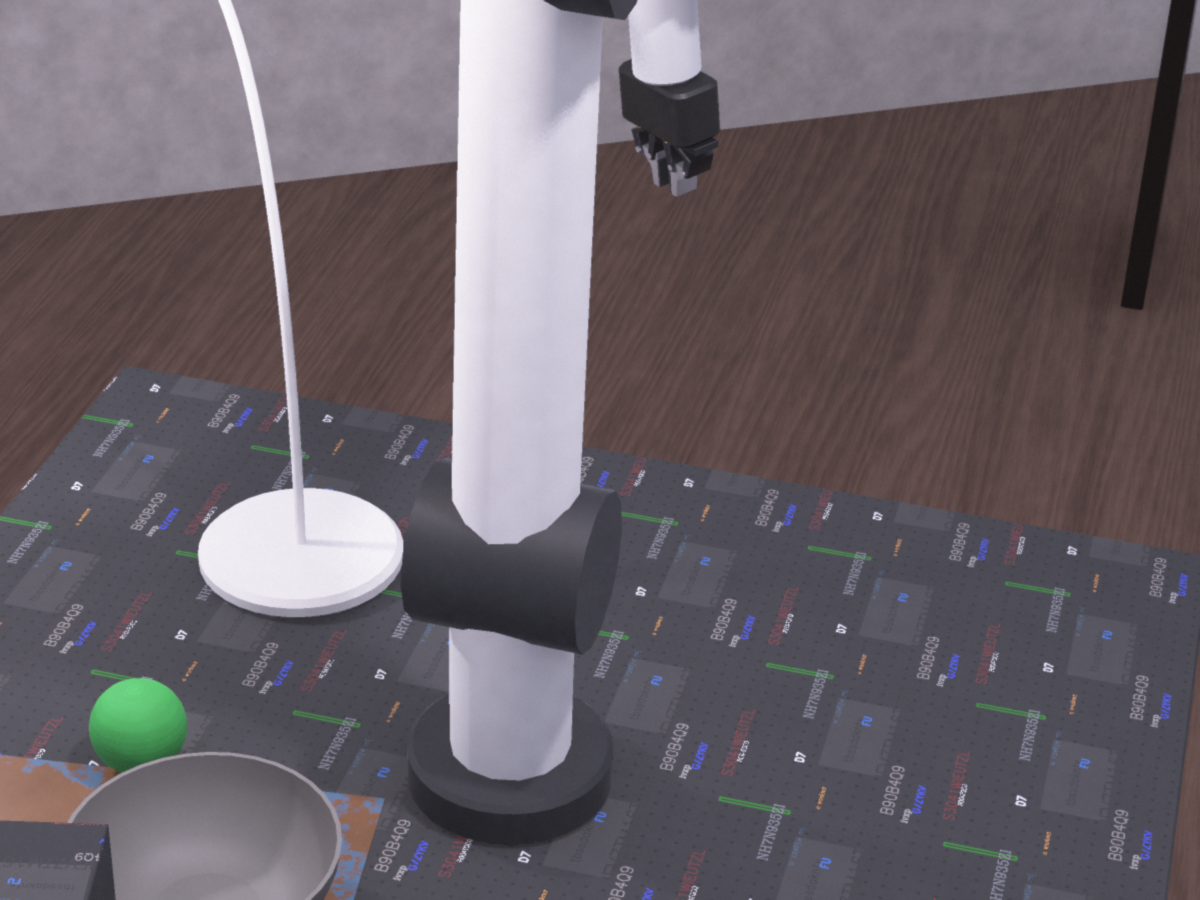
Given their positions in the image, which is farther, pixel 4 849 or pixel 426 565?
pixel 426 565

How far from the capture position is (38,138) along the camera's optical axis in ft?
13.61

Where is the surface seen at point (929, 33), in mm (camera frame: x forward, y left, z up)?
(4576, -587, 742)

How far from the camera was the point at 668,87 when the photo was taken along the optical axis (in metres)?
1.89

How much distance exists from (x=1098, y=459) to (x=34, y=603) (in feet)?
6.87

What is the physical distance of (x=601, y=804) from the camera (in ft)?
5.78

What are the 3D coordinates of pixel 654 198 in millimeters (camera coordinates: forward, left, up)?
(4321, -92, 423)

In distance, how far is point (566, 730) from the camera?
1.75 meters

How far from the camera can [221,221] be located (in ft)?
13.80

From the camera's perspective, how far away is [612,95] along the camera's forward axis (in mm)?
4440

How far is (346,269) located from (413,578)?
2.48m

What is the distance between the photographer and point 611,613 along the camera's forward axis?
6.417ft

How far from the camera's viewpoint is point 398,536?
6.574 feet

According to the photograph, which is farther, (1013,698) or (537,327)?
(1013,698)

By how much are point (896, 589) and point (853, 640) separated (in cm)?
7.7

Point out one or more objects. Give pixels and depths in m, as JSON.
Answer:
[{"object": "ball", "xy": [137, 724], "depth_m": 1.742}]

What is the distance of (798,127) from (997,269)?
576mm

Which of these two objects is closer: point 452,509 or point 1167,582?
point 452,509
